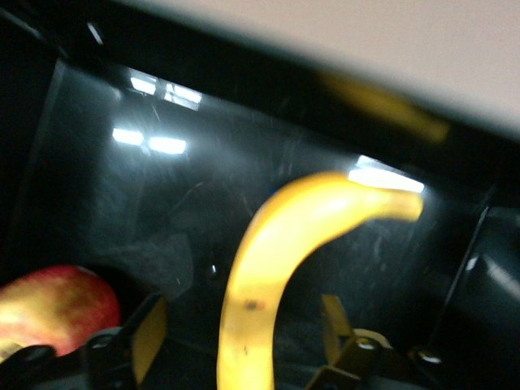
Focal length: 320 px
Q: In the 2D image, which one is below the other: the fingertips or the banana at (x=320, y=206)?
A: The fingertips appear below the banana at (x=320, y=206) in the 2D image.
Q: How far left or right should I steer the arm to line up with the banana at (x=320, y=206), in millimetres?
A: Looks like 39 millimeters right.
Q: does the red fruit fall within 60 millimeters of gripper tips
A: No.
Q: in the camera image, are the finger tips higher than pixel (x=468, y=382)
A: Yes.
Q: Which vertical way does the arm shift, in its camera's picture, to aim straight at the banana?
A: Move the hand up.
